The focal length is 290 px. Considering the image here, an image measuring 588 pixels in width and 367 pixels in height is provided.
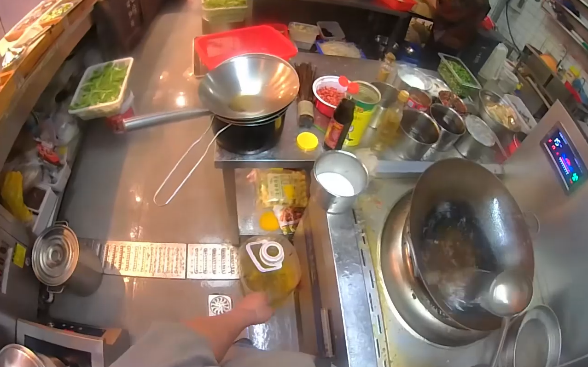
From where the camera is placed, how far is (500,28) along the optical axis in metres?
2.64

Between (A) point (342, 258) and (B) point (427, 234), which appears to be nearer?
(A) point (342, 258)

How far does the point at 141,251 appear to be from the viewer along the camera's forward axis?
4.728 feet

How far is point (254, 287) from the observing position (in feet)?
4.06

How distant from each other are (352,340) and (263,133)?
605 mm

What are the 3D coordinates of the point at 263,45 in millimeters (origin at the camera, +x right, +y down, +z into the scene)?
(-121, -546, 1033)

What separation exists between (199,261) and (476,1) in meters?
2.41

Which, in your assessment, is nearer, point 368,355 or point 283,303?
point 368,355

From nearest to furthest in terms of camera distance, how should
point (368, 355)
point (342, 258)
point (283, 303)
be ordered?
point (368, 355) < point (342, 258) < point (283, 303)

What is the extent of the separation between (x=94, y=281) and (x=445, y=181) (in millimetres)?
1743

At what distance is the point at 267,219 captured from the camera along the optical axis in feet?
4.64

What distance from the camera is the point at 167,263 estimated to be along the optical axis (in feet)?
4.67

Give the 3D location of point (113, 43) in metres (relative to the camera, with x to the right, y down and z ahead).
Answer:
(-1.469, -1.140, 1.777)

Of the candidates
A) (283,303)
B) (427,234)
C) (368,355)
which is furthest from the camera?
(283,303)

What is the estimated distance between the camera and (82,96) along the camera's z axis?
5.009 ft

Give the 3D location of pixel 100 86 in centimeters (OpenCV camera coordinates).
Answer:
(-137.4, -68.6, 160.2)

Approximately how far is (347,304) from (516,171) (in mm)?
930

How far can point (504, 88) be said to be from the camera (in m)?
2.68

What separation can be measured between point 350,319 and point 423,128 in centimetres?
67.3

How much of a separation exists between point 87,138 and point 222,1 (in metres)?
1.54

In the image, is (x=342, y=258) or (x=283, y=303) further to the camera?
(x=283, y=303)

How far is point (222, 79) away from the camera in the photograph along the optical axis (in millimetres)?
714

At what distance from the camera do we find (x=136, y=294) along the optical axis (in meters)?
1.27
